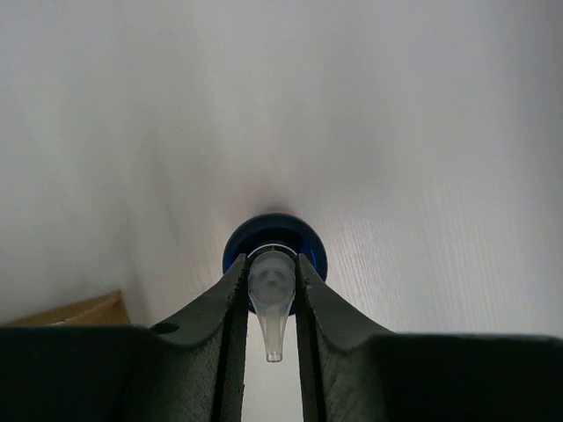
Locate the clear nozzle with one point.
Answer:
[271, 285]

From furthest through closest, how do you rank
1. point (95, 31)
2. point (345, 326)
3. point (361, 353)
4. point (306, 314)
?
1. point (95, 31)
2. point (306, 314)
3. point (345, 326)
4. point (361, 353)

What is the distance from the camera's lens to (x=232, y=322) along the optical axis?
0.307 feet

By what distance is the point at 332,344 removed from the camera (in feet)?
0.20

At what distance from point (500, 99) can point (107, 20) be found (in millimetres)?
361

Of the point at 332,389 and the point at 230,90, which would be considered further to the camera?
the point at 230,90

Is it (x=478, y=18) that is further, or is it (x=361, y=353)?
(x=478, y=18)

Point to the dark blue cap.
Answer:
(274, 227)

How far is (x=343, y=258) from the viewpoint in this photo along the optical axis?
312 mm

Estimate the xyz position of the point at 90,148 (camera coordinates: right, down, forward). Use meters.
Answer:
(-0.171, -0.059, 0.306)

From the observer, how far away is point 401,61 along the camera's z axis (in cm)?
30.9

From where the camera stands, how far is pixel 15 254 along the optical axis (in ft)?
1.01

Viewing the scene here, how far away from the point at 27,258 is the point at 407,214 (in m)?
0.35

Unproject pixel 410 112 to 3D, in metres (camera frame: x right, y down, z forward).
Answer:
(0.116, -0.092, 0.310)

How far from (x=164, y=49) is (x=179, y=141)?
8.4 cm

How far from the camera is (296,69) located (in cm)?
30.8

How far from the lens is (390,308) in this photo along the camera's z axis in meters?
0.31

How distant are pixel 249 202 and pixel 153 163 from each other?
9.2cm

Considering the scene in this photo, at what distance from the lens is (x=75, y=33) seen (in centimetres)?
30.4
